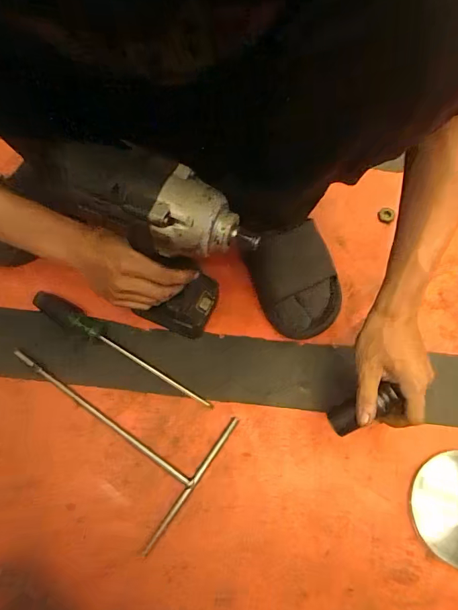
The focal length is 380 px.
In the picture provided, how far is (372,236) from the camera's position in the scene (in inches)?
23.89

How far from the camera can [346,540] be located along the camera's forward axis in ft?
1.443

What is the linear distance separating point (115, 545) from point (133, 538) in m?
0.022

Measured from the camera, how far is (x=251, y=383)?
0.527 m

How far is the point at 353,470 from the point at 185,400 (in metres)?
0.236

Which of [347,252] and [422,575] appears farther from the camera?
[347,252]

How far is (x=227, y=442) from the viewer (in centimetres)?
47.8

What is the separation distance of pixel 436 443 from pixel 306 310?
0.774 feet

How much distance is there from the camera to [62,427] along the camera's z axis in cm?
48.8

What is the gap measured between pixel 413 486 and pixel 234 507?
8.82 inches

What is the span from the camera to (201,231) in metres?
0.312

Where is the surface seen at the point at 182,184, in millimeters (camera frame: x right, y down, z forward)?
(-37, -95, 314)

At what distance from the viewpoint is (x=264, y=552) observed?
432 mm

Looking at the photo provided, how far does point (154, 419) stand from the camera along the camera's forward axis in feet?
1.635

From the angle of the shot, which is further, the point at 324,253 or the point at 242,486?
the point at 324,253

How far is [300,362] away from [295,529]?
8.52 inches

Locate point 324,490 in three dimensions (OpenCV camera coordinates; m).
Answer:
(0.119, 0.234, 0.459)

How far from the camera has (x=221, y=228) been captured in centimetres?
31.8

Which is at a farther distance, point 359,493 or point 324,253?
point 324,253

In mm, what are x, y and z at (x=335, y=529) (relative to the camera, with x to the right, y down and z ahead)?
(130, 276, 444)

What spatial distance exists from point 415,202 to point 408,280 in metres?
0.075
